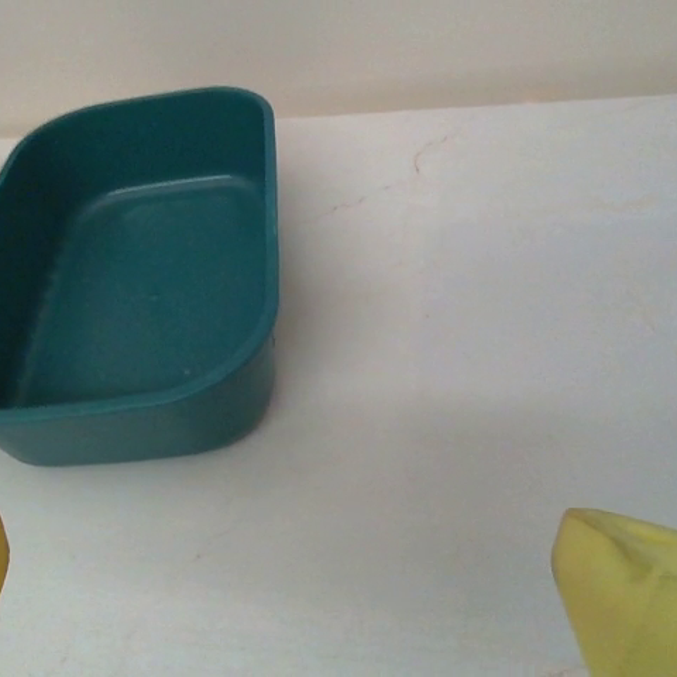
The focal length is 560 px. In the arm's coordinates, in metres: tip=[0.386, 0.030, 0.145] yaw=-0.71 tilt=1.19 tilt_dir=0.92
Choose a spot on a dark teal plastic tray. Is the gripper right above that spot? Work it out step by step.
Dark teal plastic tray: pixel (95, 330)
Spot straight below the gripper: below the picture
Offset right in the picture: about -0.124 m
Offset up in the picture: about 0.175 m
Picture right, in the arm's axes = (cos(yaw), sin(yaw)) = (cos(-0.71), sin(-0.71)) = (0.758, -0.652)
Picture up, in the arm's axes = (-sin(yaw), cos(yaw)) = (0.652, 0.758)
Move = offset right * picture right + offset up * picture up = -0.124 * (0.758, -0.652) + 0.175 * (0.652, 0.758) = (0.020, 0.213) m
New position = tip + move = (0.386, 0.030) + (0.020, 0.213) = (0.406, 0.243) m
Length of the move = sqrt(0.020^2 + 0.213^2) = 0.214 m
Lined up (within 0.02 m)? 0.214 >= 0.02, so no
